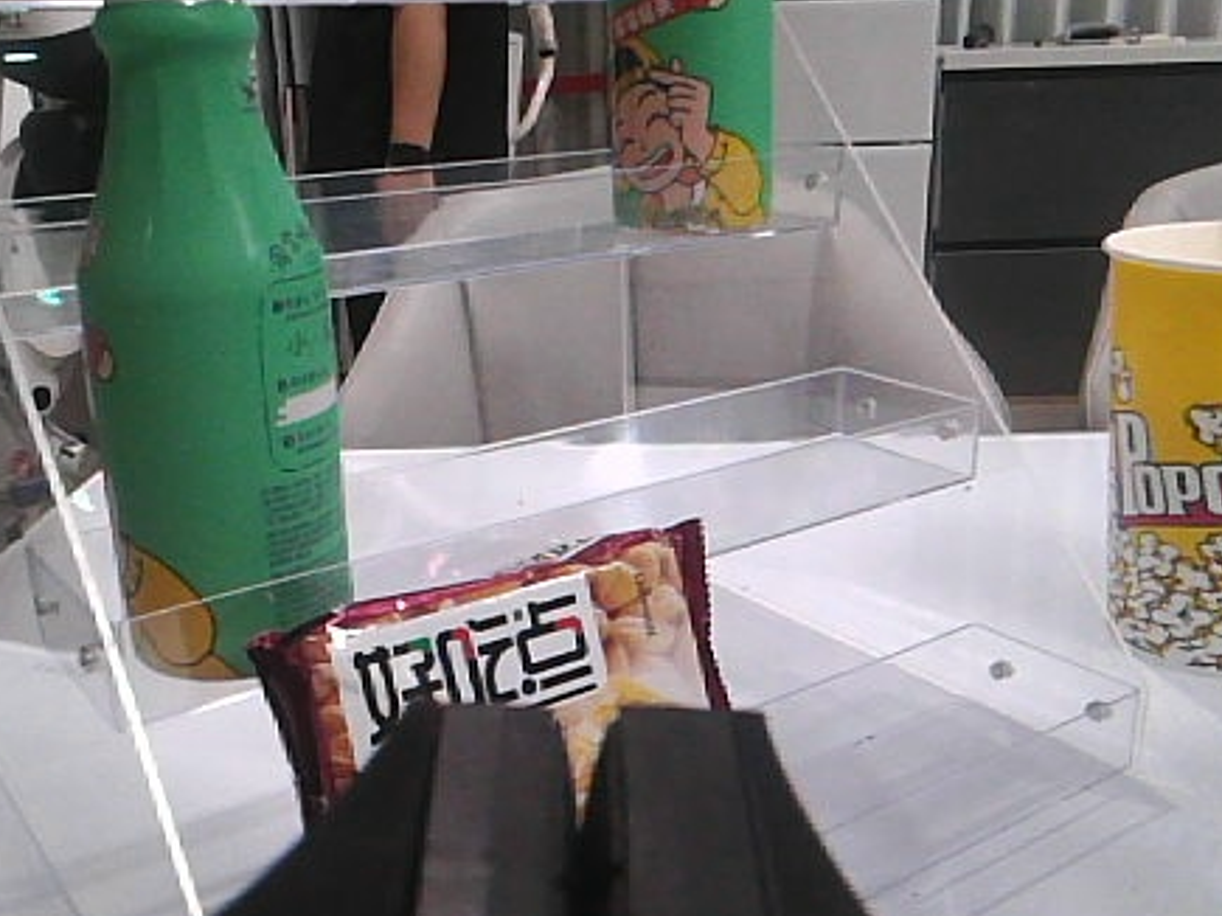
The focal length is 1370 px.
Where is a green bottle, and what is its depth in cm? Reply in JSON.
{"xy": [206, 330], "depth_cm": 35.5}
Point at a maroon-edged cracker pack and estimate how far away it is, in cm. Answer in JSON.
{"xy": [501, 681], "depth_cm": 37.4}
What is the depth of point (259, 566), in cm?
37.8
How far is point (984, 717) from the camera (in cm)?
56.3
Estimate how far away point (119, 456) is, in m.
0.375
